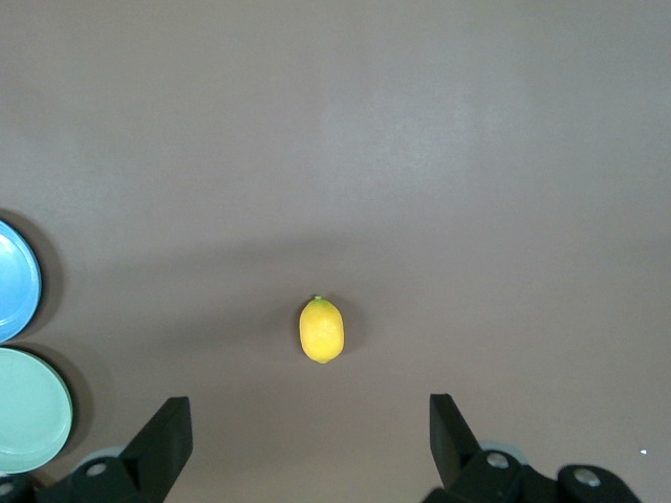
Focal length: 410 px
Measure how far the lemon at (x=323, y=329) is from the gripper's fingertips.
370mm
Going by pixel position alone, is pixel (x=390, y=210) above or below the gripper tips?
above
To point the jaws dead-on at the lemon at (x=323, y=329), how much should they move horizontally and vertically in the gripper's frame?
left: 5mm; down: 83mm
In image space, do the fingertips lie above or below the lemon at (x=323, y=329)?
below
